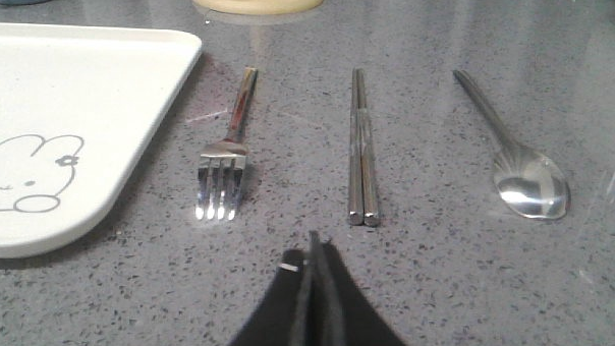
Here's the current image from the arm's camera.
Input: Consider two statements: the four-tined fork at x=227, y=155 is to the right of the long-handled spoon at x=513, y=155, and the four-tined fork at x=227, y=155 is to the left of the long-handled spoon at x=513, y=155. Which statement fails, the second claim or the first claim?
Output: the first claim
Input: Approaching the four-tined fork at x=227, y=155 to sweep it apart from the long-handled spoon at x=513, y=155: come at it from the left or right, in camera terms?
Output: right
